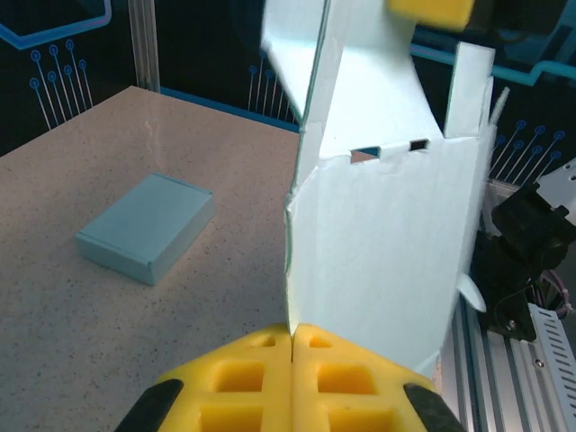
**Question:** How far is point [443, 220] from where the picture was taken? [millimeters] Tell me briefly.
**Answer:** 171 millimetres from the camera.

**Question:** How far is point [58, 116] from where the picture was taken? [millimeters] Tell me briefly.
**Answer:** 639 millimetres from the camera.

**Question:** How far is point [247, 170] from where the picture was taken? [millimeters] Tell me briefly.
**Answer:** 636 millimetres from the camera.

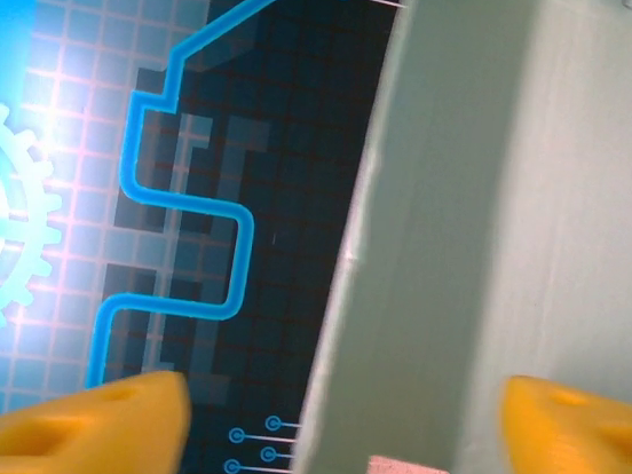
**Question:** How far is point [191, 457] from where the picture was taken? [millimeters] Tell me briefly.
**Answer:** 509 millimetres from the camera.

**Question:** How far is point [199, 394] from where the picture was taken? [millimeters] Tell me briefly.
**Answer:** 507 millimetres from the camera.

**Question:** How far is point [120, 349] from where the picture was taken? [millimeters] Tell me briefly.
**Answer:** 498 millimetres from the camera.

